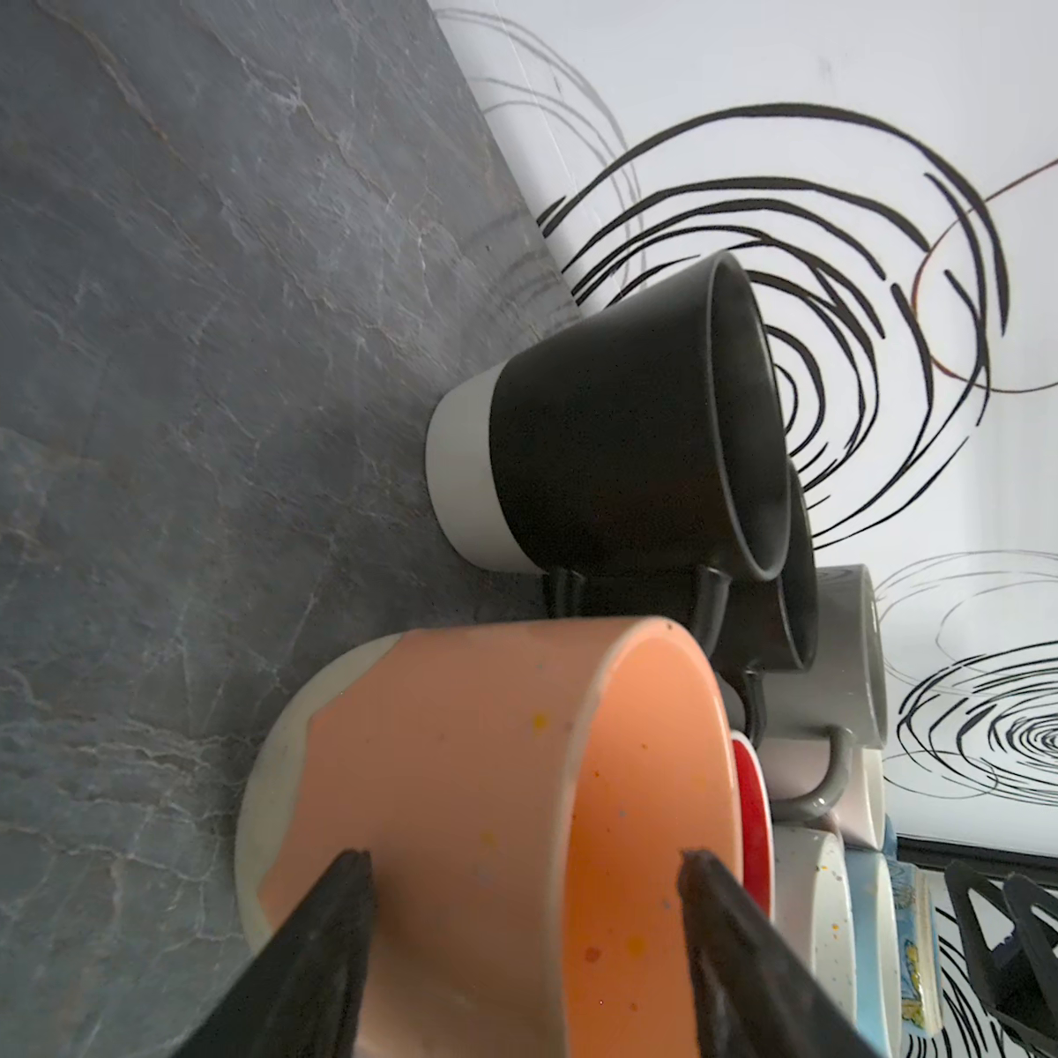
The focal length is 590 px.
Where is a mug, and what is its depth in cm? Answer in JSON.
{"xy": [514, 758], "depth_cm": 9.3}
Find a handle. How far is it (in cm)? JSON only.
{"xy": [802, 809], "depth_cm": 24.4}
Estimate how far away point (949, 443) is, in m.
0.377
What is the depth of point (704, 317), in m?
0.142
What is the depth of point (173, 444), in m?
0.136
